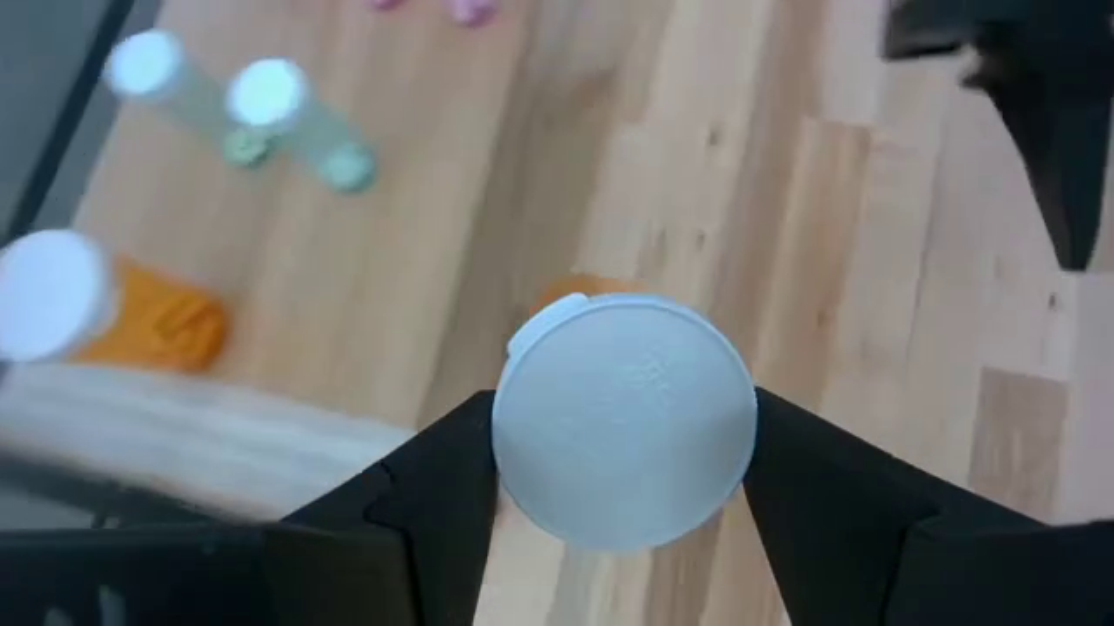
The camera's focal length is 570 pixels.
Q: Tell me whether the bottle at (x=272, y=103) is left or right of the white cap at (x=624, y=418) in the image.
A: left
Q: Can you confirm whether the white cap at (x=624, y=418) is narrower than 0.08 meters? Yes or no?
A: yes
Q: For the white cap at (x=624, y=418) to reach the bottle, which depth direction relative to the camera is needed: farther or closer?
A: farther
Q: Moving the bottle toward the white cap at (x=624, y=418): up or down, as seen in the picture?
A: down
